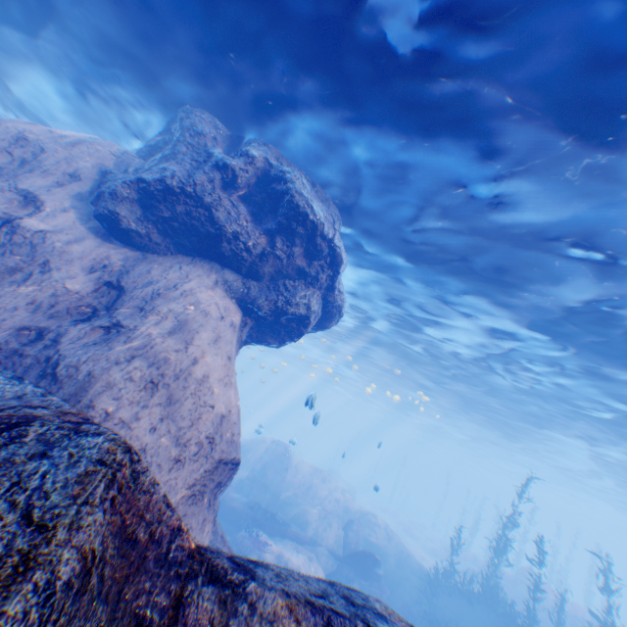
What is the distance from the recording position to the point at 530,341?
1247cm

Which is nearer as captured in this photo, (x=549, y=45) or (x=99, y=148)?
(x=549, y=45)

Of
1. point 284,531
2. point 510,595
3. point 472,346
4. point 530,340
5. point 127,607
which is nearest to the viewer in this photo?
point 127,607

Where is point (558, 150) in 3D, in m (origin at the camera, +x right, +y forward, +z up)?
(4.62, 5.91, 3.07)

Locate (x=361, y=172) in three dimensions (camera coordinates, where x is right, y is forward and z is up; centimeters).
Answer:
(132, 854, 383)

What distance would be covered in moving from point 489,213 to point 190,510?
9.23m

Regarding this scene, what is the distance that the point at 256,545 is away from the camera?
13828mm

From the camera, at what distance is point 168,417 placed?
556 centimetres

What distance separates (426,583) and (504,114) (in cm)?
2101

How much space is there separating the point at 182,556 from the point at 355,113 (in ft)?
26.6

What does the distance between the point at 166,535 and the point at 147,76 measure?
11.3 metres

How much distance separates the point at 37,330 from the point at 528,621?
20596mm

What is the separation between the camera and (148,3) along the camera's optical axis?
691 centimetres

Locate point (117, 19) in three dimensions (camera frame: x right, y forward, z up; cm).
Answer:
(-478, 763, 717)

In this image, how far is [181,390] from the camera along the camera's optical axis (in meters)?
5.87

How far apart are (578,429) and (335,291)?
781 inches

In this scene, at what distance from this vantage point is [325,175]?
30.4 ft

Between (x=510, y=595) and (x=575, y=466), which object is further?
(x=575, y=466)

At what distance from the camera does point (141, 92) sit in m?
9.58

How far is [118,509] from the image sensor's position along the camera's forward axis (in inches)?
77.2

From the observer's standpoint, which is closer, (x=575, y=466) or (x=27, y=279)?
(x=27, y=279)

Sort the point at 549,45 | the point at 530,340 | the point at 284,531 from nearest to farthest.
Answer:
the point at 549,45, the point at 530,340, the point at 284,531

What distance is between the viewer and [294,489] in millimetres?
22047
